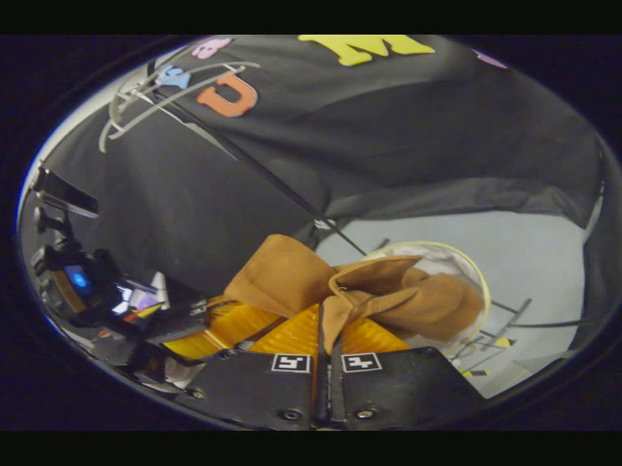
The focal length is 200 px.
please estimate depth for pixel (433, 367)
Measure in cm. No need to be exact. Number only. 5
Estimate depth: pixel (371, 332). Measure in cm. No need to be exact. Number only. 10
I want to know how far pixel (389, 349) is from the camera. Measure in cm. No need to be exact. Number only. 8
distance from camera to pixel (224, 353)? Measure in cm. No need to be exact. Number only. 7
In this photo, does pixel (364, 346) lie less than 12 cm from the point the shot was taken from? Yep
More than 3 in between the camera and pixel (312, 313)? Yep
